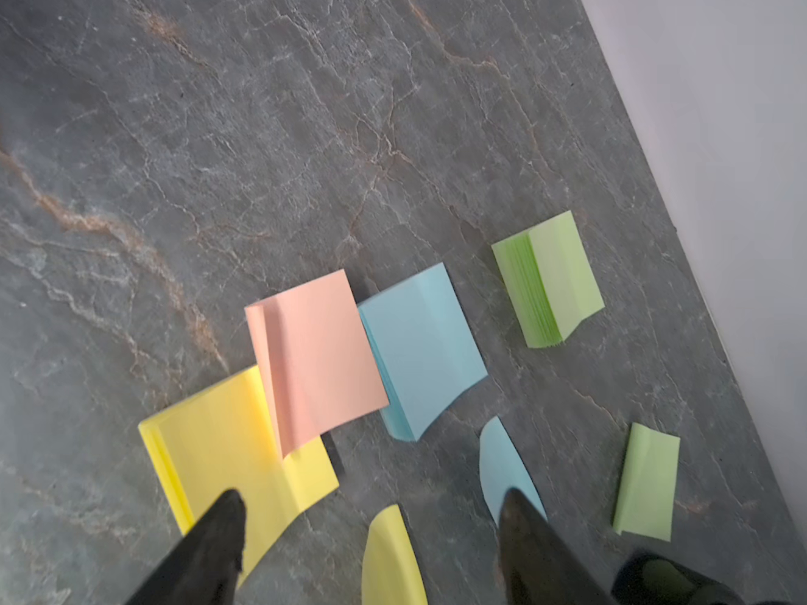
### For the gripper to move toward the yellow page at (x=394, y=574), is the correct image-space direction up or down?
down

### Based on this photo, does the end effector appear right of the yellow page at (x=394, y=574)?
no

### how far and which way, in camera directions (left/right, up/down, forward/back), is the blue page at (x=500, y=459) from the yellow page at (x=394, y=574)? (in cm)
right by 7.5, then up by 4.8, then forward by 3.7

